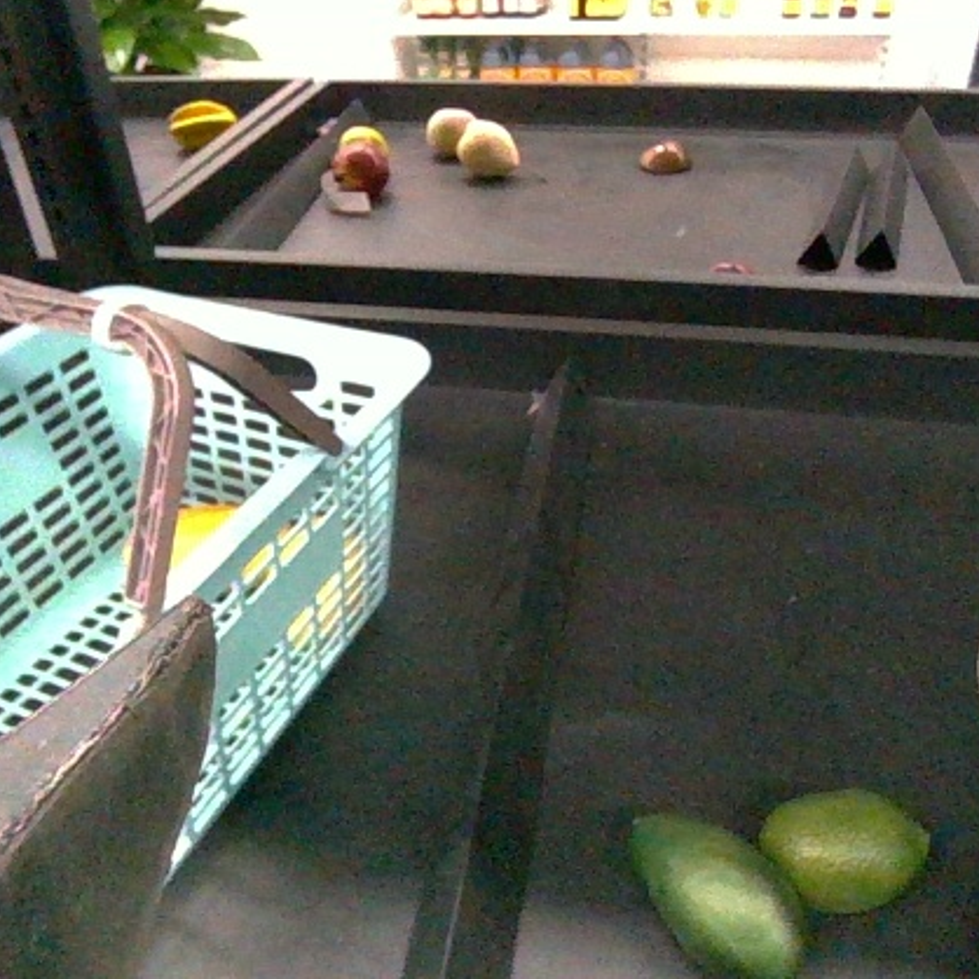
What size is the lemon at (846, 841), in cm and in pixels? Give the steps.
Actual size: about 6.5 cm
Endpoints: (800, 889), (887, 801)
Size in pixels = sqrt((887 - 800)^2 + (889 - 801)^2) = 124 px
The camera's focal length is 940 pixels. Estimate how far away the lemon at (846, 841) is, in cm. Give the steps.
Depth = focal length * actual size / size in pixels = 940 * 6.5 / 124 = 49.3 cm
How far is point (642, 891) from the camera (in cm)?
47.9
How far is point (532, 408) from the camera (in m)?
0.89
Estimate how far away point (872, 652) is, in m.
0.62
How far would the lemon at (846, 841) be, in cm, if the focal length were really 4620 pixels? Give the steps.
Depth = focal length * actual size / size in pixels = 4620 * 6.5 / 124 = 242.2 cm
